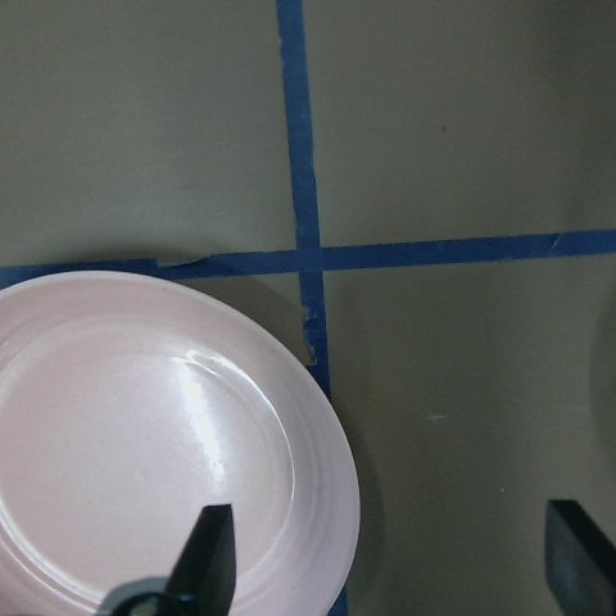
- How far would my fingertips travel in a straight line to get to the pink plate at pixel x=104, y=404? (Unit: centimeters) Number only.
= 16.0
